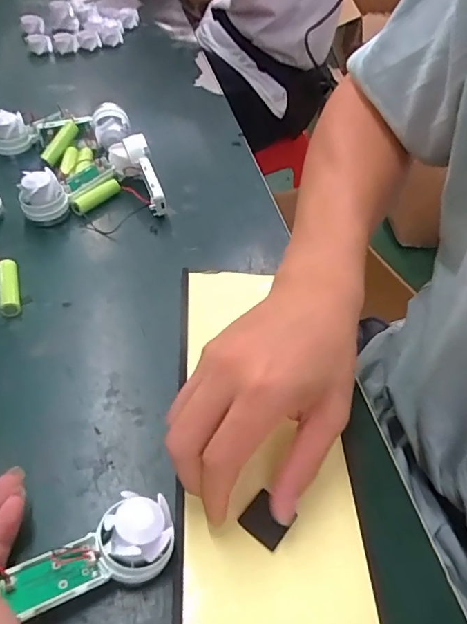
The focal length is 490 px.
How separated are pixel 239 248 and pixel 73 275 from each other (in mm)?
143

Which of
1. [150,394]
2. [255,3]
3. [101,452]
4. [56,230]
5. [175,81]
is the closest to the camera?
[101,452]

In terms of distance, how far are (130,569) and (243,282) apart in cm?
24.6

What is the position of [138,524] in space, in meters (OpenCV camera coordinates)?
(-0.047, 0.105, 0.237)

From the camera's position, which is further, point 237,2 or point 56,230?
point 237,2

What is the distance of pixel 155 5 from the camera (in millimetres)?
859

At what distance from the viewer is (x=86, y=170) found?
0.47 meters

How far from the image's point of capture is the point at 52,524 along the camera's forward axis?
0.27 metres

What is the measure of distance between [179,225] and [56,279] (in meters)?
0.12

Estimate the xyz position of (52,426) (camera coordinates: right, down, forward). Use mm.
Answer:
(-115, 73, 308)

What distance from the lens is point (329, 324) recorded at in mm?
272

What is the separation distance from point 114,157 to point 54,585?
0.37 m

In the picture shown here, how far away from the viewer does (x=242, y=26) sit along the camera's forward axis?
93.4 cm

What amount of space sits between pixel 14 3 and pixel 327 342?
0.81 meters

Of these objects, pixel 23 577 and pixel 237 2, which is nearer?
pixel 23 577

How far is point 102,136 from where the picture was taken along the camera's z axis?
505 mm

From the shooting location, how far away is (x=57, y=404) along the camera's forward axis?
0.32m

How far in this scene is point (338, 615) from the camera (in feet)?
0.82

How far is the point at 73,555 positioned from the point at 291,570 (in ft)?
0.39

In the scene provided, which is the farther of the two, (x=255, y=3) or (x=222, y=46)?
(x=222, y=46)

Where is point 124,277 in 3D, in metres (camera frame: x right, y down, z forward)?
(-0.091, -0.027, 0.411)

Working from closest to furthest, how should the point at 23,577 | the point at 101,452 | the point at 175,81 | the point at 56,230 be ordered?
the point at 23,577 → the point at 101,452 → the point at 56,230 → the point at 175,81

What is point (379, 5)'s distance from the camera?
2328 millimetres
